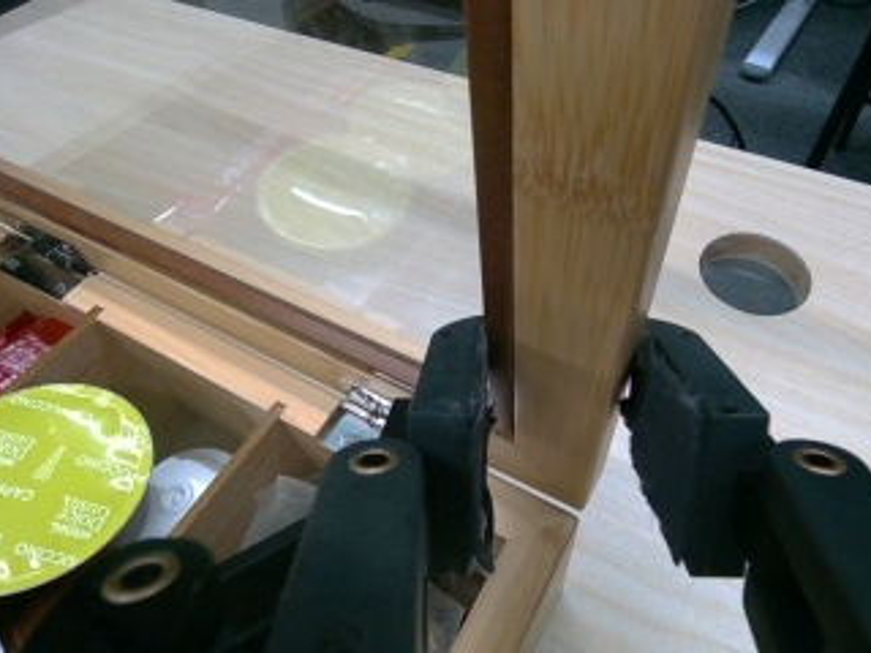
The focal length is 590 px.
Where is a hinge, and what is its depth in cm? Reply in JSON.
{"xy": [42, 259], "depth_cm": 18.5}
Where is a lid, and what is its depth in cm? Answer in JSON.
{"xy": [251, 151], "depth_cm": 33.1}
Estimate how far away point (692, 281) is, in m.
0.270
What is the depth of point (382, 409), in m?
0.146
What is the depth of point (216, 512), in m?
0.141
